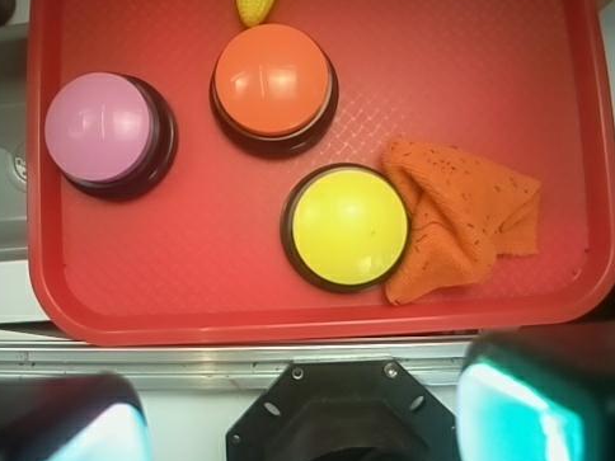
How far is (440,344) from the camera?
0.279 meters

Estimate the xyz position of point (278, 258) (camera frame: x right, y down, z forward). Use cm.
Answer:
(-1.9, 1.9, 28.5)

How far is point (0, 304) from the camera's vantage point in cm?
28.1

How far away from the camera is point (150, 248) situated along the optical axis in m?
0.285

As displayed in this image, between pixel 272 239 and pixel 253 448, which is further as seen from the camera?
pixel 272 239

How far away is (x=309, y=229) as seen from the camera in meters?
0.257

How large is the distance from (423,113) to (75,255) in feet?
0.858

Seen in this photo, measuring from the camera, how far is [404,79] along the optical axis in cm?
29.9

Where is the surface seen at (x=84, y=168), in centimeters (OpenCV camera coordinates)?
(-13.8, -3.9, 25.8)

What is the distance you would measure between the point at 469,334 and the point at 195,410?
19.3cm

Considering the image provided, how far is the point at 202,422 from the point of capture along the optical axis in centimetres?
27.4

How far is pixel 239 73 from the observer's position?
0.258 metres

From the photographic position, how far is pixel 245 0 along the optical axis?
11.06 inches

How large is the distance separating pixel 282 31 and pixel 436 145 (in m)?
0.120

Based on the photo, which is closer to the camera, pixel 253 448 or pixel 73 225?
pixel 253 448

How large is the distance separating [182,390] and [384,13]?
0.988 ft

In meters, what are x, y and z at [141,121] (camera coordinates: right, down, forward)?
(-0.103, -0.068, 0.260)

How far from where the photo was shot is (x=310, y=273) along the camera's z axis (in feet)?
0.871

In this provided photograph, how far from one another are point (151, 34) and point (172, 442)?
286 millimetres

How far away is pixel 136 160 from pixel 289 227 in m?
0.104
